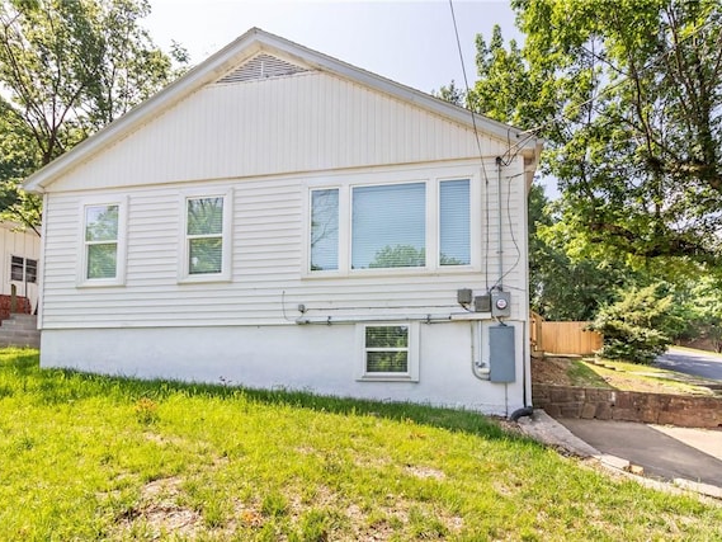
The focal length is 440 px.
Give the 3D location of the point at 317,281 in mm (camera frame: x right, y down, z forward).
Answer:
(-699, 165, 7269)

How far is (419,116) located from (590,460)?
531cm

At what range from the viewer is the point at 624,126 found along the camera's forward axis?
8527 mm

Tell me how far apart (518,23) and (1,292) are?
16707mm

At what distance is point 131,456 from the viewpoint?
3676 mm

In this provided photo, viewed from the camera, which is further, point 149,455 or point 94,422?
point 94,422

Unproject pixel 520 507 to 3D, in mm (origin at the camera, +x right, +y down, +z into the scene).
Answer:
(1191, 1754, 3280)

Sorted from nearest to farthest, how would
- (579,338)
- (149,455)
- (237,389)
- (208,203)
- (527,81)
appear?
(149,455) → (237,389) → (208,203) → (527,81) → (579,338)

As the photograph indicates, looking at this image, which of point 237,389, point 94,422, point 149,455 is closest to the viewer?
point 149,455

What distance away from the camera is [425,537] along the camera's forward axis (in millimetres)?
2836

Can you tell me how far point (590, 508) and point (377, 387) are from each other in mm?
3837

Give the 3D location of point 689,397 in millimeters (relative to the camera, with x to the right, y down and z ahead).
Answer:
(5751, 2218, 7660)

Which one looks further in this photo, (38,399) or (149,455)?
(38,399)

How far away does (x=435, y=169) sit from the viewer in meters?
6.95

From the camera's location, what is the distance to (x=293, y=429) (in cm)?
455

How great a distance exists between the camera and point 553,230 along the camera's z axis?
33.8 feet

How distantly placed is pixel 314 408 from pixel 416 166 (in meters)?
3.95

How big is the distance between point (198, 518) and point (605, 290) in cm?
2611

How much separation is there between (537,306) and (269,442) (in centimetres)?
2574

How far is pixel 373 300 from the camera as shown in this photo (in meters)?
7.01

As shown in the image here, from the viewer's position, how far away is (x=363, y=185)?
23.8ft

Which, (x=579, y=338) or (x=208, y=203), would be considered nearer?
(x=208, y=203)

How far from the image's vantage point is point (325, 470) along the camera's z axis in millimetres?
3577
